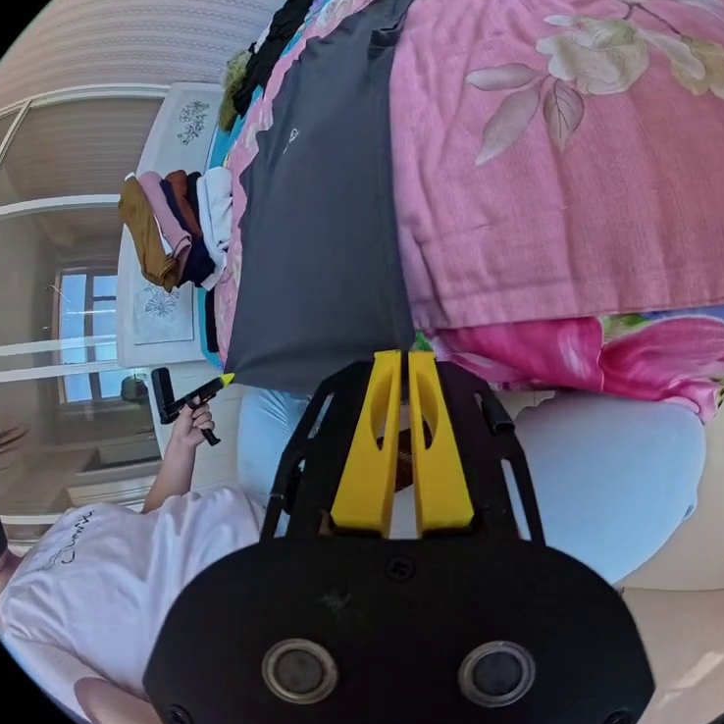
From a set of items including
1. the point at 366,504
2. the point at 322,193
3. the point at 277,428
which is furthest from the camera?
the point at 277,428

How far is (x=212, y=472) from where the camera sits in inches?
53.75

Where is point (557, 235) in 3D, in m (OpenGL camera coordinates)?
(0.094, 0.062, -0.102)

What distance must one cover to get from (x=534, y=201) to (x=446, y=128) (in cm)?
8.1

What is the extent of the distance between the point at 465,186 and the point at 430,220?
0.099 ft

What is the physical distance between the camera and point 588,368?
0.363 ft

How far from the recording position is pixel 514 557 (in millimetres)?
42

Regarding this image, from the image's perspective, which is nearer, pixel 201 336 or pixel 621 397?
pixel 621 397

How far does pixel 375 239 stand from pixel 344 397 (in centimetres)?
14.9

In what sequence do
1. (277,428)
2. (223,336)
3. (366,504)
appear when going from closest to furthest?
(366,504)
(277,428)
(223,336)

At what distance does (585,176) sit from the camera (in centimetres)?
8.1

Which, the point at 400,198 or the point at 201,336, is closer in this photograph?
the point at 400,198

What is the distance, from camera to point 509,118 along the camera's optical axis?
0.099 m

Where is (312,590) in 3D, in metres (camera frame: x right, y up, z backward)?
(-0.011, -0.044, -0.042)

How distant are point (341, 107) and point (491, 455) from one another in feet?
1.071

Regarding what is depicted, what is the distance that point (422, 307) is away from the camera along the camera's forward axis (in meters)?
0.181

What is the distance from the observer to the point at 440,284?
0.520ft

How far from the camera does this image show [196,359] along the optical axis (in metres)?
1.221

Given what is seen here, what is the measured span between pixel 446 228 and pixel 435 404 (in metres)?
0.112

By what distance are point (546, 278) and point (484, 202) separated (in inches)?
2.14

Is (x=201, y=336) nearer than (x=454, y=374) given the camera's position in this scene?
No

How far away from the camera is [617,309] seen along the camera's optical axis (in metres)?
0.091

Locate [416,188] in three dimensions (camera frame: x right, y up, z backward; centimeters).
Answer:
(3.2, 11.2, -15.5)
